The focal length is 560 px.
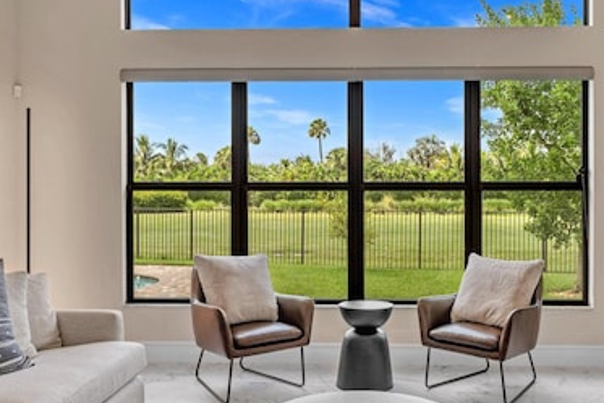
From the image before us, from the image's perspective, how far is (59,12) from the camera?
190 inches

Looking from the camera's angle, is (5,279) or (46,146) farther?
(46,146)

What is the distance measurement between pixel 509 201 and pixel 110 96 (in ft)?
11.1

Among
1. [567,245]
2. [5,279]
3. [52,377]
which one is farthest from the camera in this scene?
[567,245]

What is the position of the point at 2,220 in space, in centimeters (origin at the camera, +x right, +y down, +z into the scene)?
(-230, 16, 458)

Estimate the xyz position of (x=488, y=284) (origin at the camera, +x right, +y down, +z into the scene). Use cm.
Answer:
(133, 59, 383)

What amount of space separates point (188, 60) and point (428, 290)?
272cm

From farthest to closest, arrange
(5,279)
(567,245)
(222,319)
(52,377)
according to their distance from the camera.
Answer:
(567,245) → (222,319) → (5,279) → (52,377)

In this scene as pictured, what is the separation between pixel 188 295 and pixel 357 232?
5.05 feet

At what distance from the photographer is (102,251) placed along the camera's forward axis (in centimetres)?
473

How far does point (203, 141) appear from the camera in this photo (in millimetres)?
4864

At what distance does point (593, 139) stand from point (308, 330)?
106 inches

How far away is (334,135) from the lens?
4723mm

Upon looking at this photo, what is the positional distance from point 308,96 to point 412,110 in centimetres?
87

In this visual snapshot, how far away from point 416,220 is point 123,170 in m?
2.45

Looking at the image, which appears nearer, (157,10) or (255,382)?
(255,382)

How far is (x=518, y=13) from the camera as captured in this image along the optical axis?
4.53 m

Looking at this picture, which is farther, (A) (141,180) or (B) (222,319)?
(A) (141,180)

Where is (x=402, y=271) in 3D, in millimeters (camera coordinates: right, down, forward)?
(849, 588, 4609)

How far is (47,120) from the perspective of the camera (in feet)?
15.8

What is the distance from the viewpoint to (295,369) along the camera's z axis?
429cm

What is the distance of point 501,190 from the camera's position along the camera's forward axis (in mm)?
4493

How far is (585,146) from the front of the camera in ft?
14.6
